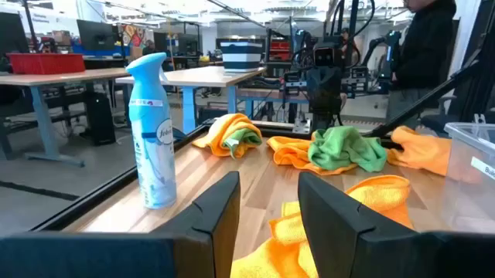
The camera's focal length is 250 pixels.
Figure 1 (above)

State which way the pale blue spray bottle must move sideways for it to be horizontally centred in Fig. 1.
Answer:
right
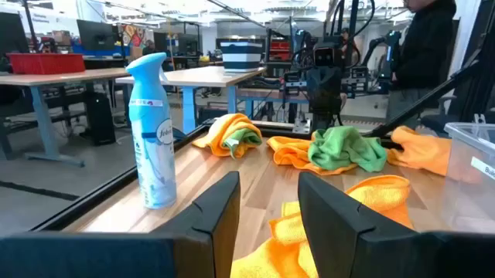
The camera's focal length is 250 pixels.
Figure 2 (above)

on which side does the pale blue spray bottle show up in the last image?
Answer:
left
